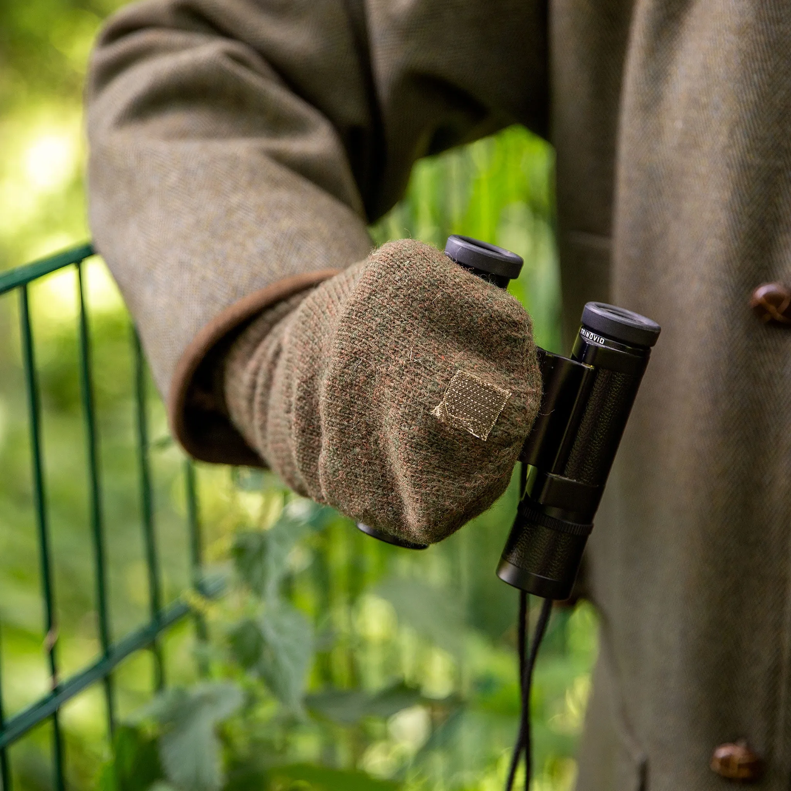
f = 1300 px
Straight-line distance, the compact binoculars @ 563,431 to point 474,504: 0.049 m.
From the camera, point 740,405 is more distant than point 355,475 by 0.090 m.
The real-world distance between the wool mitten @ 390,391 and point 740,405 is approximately 0.188 m.
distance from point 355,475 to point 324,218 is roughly 0.152 m
